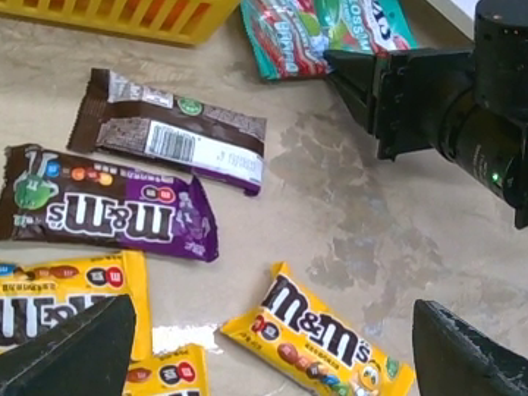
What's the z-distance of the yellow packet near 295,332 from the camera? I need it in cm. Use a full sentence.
The yellow packet near 295,332 has a depth from the camera of 35.8 centimetres.
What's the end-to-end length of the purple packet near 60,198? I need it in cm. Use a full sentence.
End to end, the purple packet near 60,198 spans about 12.1 centimetres.
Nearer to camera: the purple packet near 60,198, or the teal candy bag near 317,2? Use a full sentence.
When the purple packet near 60,198 and the teal candy bag near 317,2 are compared by distance to the camera, the closer is the purple packet.
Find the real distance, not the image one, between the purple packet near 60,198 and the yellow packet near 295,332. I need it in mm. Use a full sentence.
Taking depth into account, the purple packet near 60,198 and the yellow packet near 295,332 are 160 millimetres apart.
